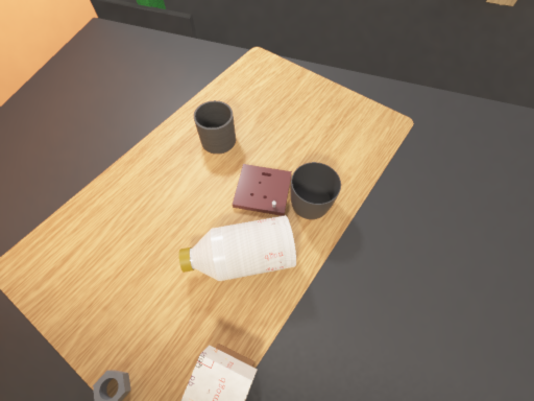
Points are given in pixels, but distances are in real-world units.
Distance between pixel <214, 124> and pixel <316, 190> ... 0.22 m
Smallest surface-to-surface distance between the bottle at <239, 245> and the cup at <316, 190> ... 0.03 m
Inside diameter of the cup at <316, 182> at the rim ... 0.07 m
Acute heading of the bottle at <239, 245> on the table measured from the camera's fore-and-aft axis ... 78 degrees
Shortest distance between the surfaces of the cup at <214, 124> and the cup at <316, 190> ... 0.13 m
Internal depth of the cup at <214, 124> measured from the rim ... 0.05 m
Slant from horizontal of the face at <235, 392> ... 20 degrees
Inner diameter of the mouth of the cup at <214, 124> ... 0.06 m
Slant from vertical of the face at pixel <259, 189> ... 89 degrees
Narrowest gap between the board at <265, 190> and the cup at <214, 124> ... 0.04 m
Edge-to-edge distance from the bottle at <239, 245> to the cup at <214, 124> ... 0.15 m
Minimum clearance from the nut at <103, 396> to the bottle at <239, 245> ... 0.12 m
